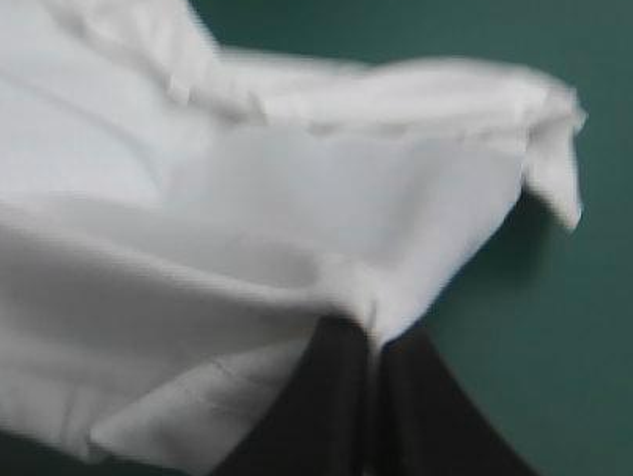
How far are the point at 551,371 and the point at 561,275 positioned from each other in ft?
0.207

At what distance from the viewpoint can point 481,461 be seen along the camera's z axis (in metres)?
0.081

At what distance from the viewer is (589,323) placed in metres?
0.502

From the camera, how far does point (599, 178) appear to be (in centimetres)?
54.5

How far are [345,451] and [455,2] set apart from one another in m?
0.568

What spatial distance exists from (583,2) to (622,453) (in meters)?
0.350

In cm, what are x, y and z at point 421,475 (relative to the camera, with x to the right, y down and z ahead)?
(1.0, 2.3, 7.8)

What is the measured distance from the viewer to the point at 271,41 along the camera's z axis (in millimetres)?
571

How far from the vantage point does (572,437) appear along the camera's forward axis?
1.552 feet

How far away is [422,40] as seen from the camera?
58.3cm

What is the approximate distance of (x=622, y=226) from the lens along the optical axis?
20.90 inches

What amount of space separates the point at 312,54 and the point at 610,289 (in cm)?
26.7

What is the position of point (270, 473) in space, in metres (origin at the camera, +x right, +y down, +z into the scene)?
(-0.004, 0.023, 0.079)

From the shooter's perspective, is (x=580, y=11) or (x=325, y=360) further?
(x=580, y=11)

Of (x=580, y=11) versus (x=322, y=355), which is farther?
(x=580, y=11)

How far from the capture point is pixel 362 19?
0.586 m

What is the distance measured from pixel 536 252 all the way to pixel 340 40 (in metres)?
0.214

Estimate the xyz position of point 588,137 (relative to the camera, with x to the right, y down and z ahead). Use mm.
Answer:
(199, -73, 557)

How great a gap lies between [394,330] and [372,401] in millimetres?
11

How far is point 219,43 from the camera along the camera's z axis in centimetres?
56.5
